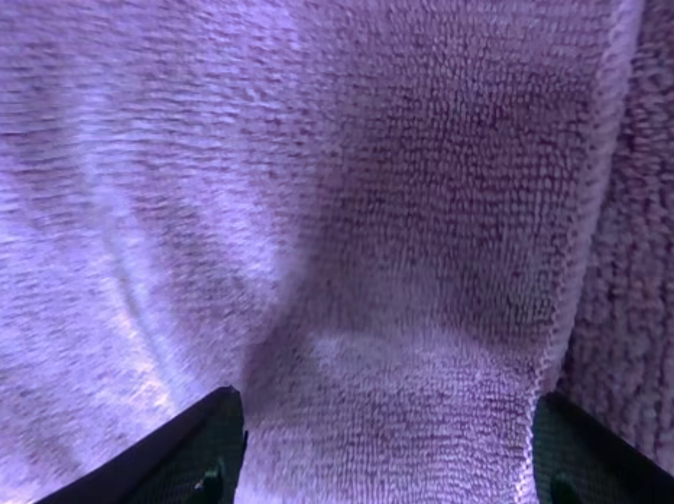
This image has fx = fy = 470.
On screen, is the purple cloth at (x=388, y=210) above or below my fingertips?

above

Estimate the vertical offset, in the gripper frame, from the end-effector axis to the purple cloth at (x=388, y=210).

up: 0.040m

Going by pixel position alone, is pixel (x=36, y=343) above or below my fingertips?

above

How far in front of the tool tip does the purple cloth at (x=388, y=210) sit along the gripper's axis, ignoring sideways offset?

approx. 0.021m

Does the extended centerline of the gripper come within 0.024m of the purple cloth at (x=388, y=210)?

no

